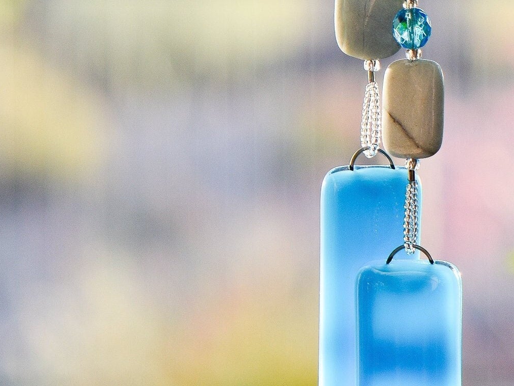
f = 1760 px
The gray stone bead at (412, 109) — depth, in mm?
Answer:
377 millimeters
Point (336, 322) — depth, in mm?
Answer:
381 millimeters
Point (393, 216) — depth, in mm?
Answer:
382 millimeters
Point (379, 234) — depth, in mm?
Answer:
382 millimeters
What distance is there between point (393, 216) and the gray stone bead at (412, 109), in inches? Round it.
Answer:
1 inch
